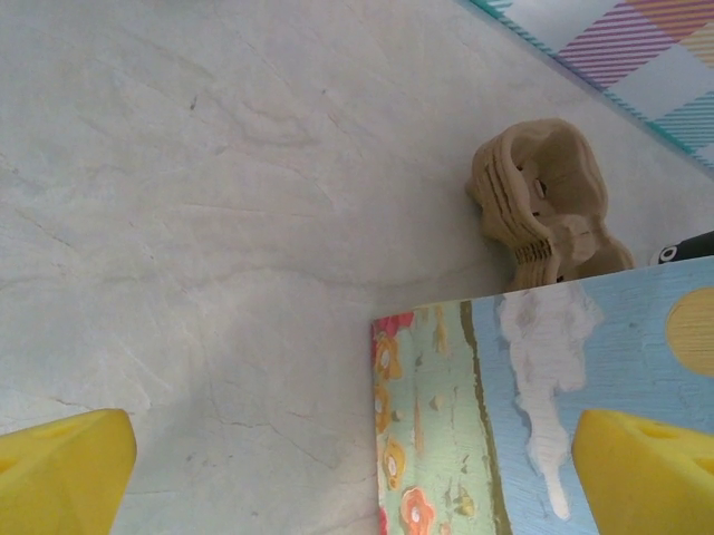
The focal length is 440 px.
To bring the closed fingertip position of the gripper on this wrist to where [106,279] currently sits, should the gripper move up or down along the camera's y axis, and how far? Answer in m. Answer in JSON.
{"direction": "up", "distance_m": 0.028}

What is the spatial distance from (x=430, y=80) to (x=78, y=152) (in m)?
0.32

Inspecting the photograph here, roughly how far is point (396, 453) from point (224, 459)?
0.394ft

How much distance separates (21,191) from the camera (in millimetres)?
288

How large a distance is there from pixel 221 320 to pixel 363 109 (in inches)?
9.00

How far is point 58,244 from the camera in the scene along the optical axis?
0.29 m

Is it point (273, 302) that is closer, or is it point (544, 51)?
point (273, 302)

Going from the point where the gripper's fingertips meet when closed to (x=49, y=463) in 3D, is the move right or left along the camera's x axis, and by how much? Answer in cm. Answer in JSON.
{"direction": "left", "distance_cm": 4.9}

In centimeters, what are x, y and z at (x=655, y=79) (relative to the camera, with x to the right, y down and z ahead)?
(37.6, -23.4, 53.4)

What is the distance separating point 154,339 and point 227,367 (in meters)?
0.05

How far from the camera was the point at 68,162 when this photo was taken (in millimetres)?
302

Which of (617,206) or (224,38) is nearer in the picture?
(224,38)

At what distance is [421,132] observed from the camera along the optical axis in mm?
424

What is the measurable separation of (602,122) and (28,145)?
23.18 inches

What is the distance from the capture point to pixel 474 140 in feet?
1.47

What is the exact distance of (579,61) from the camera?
1.781 ft

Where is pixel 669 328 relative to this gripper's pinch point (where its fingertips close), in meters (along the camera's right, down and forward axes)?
(0.104, -0.016, 0.050)

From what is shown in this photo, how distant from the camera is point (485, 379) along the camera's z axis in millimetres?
229

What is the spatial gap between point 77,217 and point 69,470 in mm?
272

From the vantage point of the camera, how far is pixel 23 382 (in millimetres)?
268

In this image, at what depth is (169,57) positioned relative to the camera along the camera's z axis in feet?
1.13

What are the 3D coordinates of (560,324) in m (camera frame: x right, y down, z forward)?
(0.089, 0.024, 0.186)

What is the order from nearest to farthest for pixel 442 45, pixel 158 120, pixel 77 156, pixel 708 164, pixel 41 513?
pixel 41 513 → pixel 77 156 → pixel 158 120 → pixel 442 45 → pixel 708 164

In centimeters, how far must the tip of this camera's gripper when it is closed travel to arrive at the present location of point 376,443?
27.5

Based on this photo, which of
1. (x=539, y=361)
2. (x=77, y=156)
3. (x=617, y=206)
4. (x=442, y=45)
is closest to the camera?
(x=539, y=361)

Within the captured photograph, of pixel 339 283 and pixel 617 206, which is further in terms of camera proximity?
pixel 617 206

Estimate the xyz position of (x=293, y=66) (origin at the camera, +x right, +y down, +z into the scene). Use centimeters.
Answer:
(-5.0, -17.9, 38.5)
